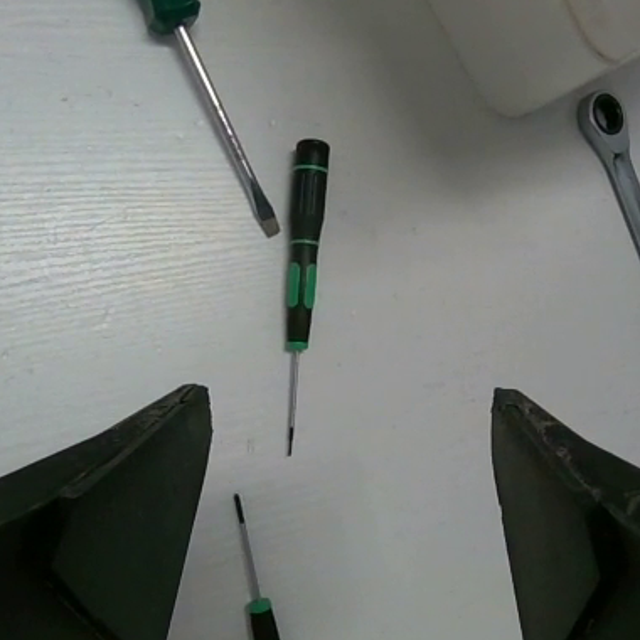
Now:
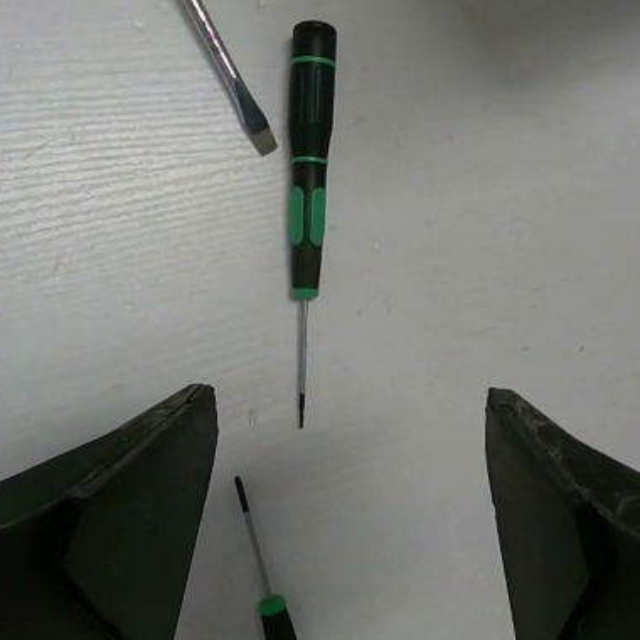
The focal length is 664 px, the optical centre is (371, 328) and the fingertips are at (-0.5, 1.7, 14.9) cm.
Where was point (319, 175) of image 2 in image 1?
[312, 254]
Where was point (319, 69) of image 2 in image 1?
[315, 175]
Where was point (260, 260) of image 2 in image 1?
[263, 318]
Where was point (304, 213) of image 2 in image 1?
[299, 282]
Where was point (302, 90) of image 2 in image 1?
[302, 189]
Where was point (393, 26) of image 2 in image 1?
[372, 144]
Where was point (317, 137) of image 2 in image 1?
[312, 225]
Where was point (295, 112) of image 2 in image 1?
[296, 205]
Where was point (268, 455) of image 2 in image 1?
[262, 477]
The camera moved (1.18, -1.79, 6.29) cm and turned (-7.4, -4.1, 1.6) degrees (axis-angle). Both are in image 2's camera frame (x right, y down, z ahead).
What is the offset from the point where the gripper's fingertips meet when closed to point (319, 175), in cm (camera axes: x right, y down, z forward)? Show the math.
In image 1: (312, 254)
Lens distortion: small
Without the rotation = (312, 254) rotated by (7.4, 4.1, -1.6) degrees = (356, 167)
Shift in x = 356 − 319 = 37 px
Pixels from centre = 356 − 371 = -15 px
Depth = (focal length × move right − pixels from centre × move ahead) ÷ shift = (664 × 1.18 − (-15) × 6.29) ÷ 37 = (783.52 − (-94.35)) ÷ 37 = 877.87 ÷ 37 = 23.7 cm
Right of the camera = (x − centre x) × depth ÷ focal length = (319 − 371) × 23.7 ÷ 664 = -1.9 cm
Down from the camera = (y − centre y) × depth ÷ focal length = (175 − 328) × 23.7 ÷ 664 = -5.5 cm
Offset = (right, down, depth) − fingertips = (-1.9, -5.5, 23.7) − (-0.5, 1.7, 14.9) = (-1.4, -7.2, 8.8) cm
Would closing now pinch that exact spot? no
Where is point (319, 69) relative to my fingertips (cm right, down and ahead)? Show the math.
In image 1: (315, 175)
Lens distortion: small
Without the rotation = (315, 175) rotated by (7.4, 4.1, -1.6) degrees = (356, 83)
Shift in x = 356 − 319 = 37 px
Pixels from centre = 356 − 371 = -15 px
Depth = (focal length × move right − pixels from centre × move ahead) ÷ shift = (664 × 1.18 − (-15) × 6.29) ÷ 37 = (783.52 − (-94.35)) ÷ 37 = 877.87 ÷ 37 = 23.7 cm
Right of the camera = (x − centre x) × depth ÷ focal length = (319 − 371) × 23.7 ÷ 664 = -1.9 cm
Down from the camera = (y − centre y) × depth ÷ focal length = (69 − 328) × 23.7 ÷ 664 = -9.2 cm
Offset = (right, down, depth) − fingertips = (-1.9, -9.2, 23.7) − (-0.5, 1.7, 14.9) = (-1.4, -10.9, 8.8) cm
Would closing now pinch that exact spot? no
